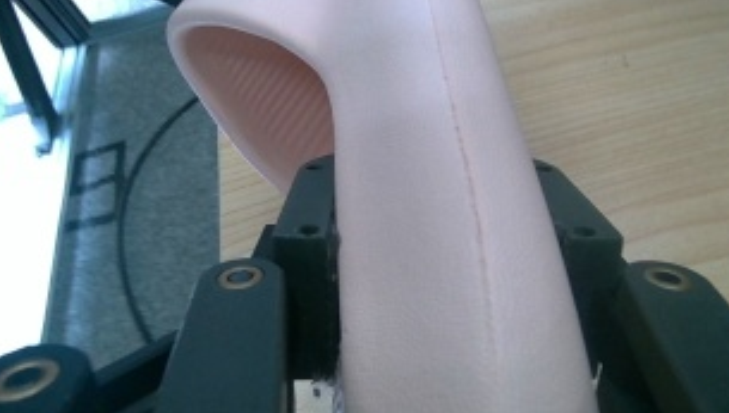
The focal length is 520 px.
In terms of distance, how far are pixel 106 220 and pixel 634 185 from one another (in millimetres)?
1176

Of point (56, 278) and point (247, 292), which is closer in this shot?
point (247, 292)

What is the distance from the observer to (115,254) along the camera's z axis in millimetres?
1116

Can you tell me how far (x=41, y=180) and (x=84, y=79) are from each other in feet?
1.019

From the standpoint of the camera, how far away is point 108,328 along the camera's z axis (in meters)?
1.037

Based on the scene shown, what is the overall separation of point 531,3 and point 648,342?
0.218 m

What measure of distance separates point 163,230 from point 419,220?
1.132 metres

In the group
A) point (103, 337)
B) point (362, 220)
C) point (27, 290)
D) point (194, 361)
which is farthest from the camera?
point (27, 290)

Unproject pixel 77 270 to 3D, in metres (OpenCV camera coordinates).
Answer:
(-0.596, 0.135, 1.111)

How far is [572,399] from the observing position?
0.066 meters

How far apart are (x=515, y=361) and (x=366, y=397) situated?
2.0 centimetres

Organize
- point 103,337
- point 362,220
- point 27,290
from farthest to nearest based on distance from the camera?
point 27,290
point 103,337
point 362,220

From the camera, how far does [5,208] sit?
1.226 m

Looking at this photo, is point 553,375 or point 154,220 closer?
point 553,375

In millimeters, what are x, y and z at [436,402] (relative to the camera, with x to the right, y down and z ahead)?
(9, 25, 66)

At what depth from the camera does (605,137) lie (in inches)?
7.91

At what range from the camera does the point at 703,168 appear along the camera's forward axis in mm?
187

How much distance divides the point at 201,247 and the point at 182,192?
0.152 m

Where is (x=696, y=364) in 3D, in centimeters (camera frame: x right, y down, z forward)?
(3.9, 1.9, 5.9)

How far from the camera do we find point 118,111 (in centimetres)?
132.1

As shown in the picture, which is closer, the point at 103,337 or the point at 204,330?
the point at 204,330

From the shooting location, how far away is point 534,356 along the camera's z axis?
0.067 m

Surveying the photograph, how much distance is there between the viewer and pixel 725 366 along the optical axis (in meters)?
0.058
